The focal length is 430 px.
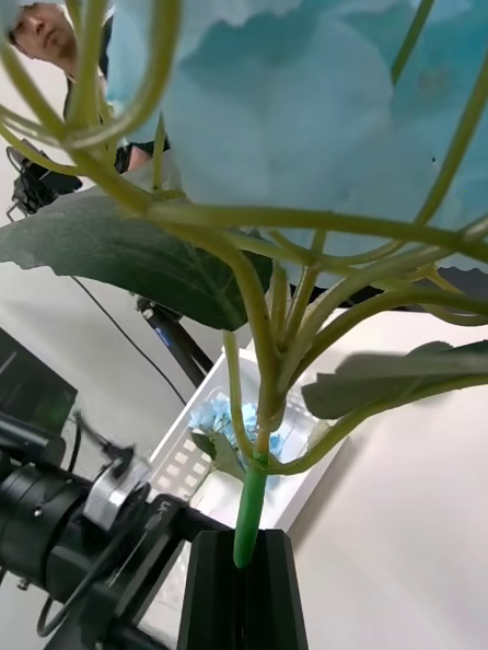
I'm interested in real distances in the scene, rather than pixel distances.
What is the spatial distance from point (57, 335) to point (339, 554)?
5.839 feet

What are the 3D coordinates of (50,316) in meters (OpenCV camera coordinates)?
(-0.881, -0.038, 1.935)

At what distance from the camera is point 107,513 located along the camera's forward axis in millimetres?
288

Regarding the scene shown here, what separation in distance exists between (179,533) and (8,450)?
16.7 cm

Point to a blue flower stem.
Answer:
(248, 513)

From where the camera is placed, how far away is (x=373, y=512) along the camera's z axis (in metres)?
0.478

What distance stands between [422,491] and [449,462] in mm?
41

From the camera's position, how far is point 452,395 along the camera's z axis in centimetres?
49.6

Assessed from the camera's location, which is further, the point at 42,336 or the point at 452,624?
the point at 42,336

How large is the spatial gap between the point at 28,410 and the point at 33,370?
0.675 feet

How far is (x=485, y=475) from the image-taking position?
41.4 centimetres

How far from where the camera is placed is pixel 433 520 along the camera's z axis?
1.391 ft

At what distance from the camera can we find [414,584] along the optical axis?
400mm

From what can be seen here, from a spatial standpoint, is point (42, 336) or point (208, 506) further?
point (42, 336)

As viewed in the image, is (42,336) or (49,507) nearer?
(49,507)

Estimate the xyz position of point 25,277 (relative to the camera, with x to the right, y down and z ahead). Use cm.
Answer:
(-96.6, -21.1, 187.2)

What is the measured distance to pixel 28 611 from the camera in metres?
2.091

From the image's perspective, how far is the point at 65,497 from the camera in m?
0.325
